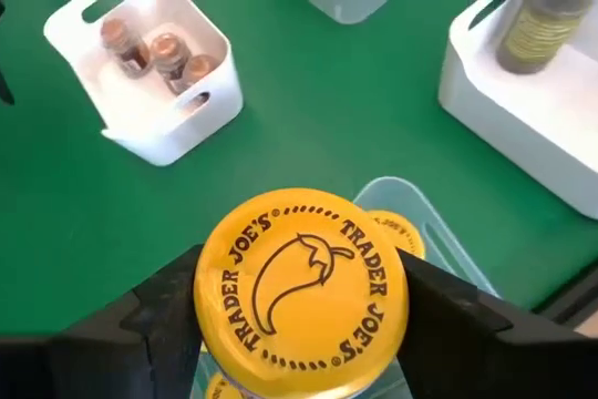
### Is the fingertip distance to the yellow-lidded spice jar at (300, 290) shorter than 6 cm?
Yes.

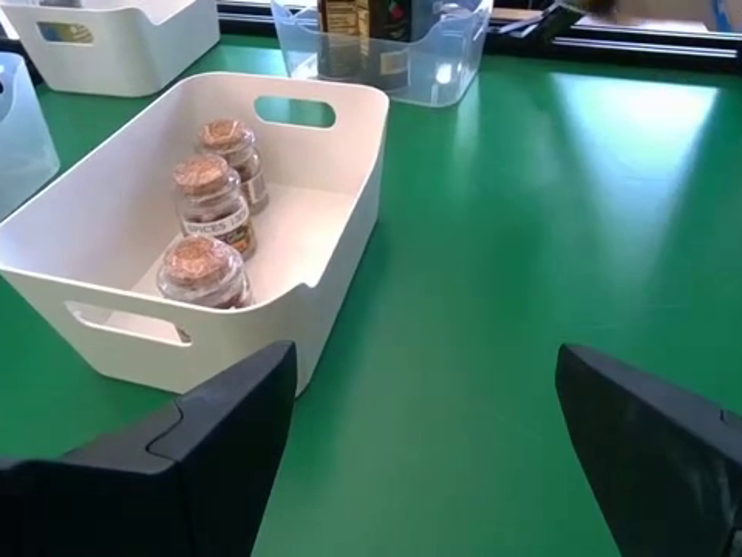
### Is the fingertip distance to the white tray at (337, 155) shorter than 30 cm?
Yes.

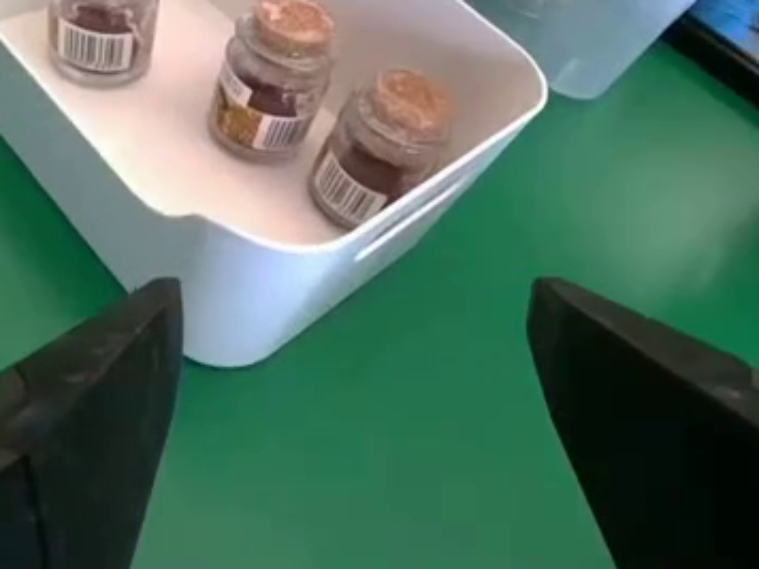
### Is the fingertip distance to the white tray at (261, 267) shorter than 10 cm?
Yes.

